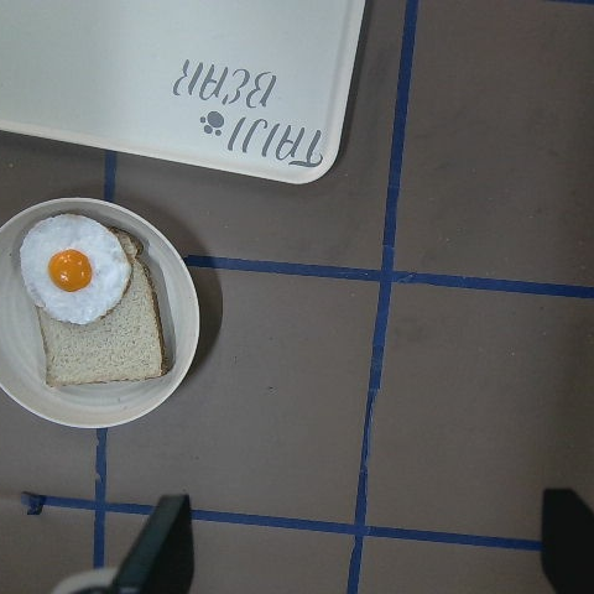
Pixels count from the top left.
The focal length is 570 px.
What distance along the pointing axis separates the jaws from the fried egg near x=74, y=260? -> 322 millimetres.
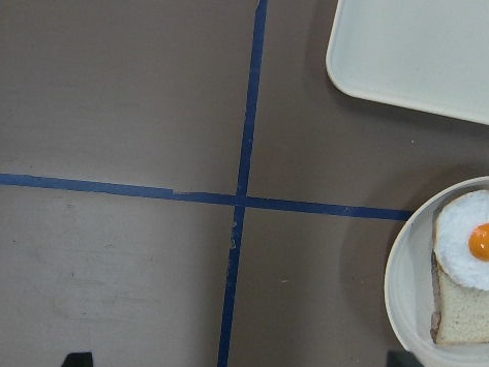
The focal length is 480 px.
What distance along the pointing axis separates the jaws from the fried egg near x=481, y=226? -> 270 millimetres.
